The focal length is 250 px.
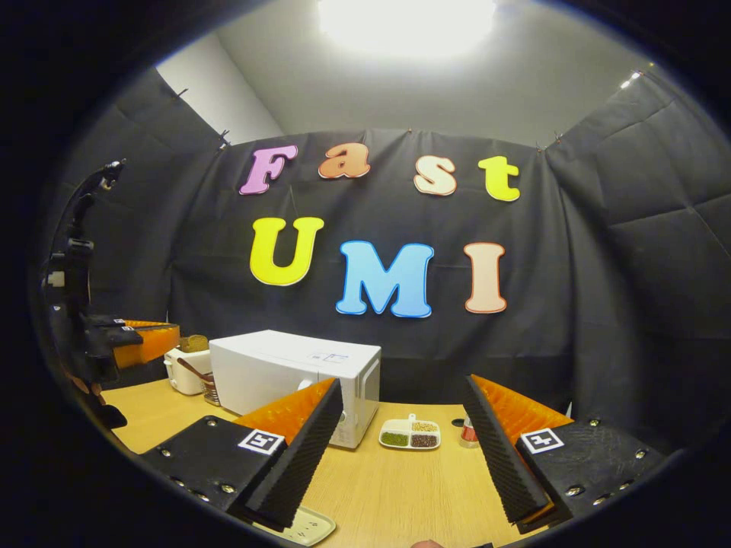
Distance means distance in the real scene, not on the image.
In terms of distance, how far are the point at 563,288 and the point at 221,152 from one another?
2000mm

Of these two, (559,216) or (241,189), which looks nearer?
(559,216)

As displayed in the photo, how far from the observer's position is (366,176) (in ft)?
3.256

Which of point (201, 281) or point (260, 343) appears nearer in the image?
point (260, 343)

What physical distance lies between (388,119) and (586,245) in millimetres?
2443

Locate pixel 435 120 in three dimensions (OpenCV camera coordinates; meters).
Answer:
(0.660, -1.850, 2.033)

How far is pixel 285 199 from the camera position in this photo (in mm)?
1016

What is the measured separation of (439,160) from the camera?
0.972 meters

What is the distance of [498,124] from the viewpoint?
5.931 ft

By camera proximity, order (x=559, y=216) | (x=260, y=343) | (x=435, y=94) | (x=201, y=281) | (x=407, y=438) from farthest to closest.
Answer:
(x=435, y=94)
(x=201, y=281)
(x=559, y=216)
(x=260, y=343)
(x=407, y=438)

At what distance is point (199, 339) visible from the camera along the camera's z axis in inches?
25.57

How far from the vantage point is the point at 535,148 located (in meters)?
0.908

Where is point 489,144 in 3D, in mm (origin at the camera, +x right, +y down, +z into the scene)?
(600, -764, 965)

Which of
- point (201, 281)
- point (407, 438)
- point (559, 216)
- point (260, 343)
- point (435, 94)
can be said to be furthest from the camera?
point (435, 94)

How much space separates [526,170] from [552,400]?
117.0 centimetres

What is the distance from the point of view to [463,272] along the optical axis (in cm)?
84.8

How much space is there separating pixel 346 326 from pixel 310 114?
2670 millimetres

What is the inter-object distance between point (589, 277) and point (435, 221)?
24.99 inches

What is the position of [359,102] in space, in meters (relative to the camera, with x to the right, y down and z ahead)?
(-0.159, -2.009, 1.956)

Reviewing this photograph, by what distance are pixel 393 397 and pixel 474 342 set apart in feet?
1.257

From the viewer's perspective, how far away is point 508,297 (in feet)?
2.589

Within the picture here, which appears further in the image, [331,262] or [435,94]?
[435,94]

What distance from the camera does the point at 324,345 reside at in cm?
64.4
